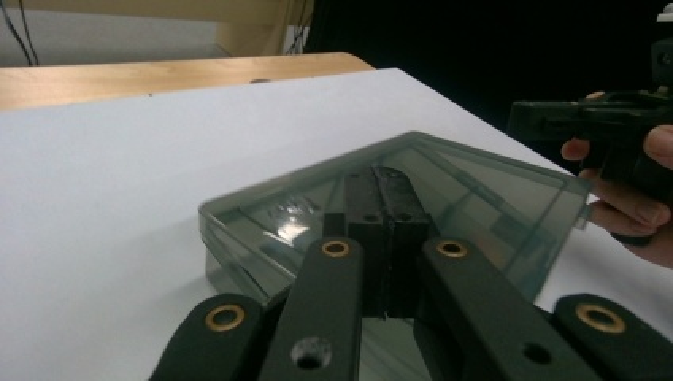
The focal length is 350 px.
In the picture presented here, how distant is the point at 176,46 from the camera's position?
193.3 cm

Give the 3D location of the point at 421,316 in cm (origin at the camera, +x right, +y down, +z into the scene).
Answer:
(1.9, 2.9, 7.8)

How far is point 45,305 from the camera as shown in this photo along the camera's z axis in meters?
0.151

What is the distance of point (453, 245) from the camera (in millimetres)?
75

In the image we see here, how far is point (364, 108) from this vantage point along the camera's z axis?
41.0 centimetres

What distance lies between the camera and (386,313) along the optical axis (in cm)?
8.6

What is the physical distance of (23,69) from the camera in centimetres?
30.4

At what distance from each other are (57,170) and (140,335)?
0.124 metres

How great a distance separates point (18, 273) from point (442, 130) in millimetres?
406

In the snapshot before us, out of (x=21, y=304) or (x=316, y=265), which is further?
(x=21, y=304)

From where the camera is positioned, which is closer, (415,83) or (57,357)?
(57,357)

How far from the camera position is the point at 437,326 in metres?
0.071

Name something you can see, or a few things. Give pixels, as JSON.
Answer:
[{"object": "box lid", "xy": [476, 197]}]

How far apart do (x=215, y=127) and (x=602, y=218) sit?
0.315m

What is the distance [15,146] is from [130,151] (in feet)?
0.202

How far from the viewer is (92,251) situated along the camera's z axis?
0.577 feet

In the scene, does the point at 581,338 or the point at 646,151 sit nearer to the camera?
the point at 581,338

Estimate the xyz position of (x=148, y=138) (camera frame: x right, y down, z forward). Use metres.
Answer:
(-0.139, -0.039, 0.254)
